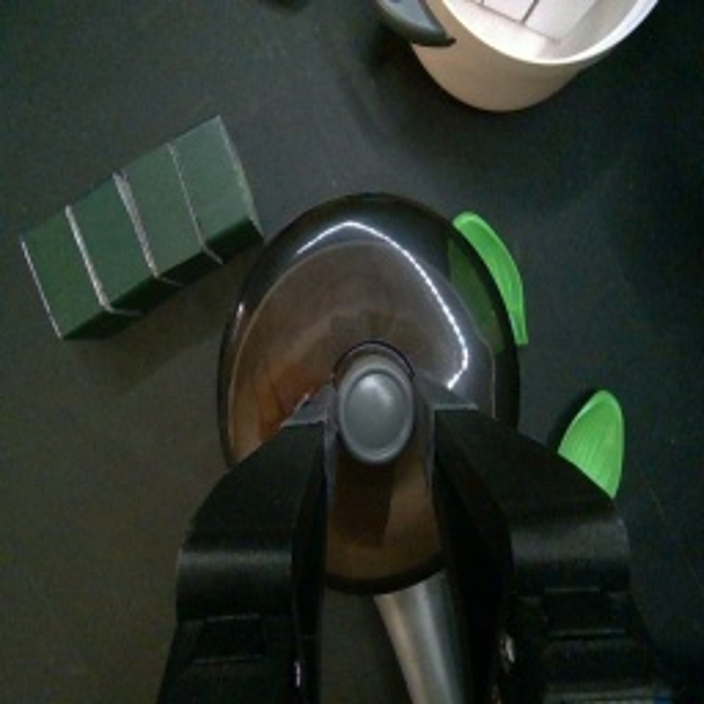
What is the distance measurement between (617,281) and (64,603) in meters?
0.344

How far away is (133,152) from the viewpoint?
24.1 cm

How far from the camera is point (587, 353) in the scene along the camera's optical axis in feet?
0.810

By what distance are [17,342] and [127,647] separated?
5.64 inches

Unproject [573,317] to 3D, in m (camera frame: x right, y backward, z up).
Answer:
(0.126, -0.247, 0.014)

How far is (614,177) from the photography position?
24.8 centimetres

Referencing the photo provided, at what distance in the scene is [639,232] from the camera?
0.248 m

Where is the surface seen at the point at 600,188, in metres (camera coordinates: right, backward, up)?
(0.142, -0.247, 0.070)

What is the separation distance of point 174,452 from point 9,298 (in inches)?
4.46

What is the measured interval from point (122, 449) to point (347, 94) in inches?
7.75

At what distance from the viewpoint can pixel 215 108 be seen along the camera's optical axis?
0.242m

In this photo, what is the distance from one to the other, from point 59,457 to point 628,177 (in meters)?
0.347

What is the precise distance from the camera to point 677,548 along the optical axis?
24.8 cm

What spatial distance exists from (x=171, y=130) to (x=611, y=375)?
27.2 cm

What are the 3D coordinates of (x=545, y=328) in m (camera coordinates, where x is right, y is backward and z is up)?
(0.110, -0.246, 0.009)

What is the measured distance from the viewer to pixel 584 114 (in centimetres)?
24.8

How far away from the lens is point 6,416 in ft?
0.787

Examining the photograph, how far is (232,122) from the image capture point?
242 millimetres
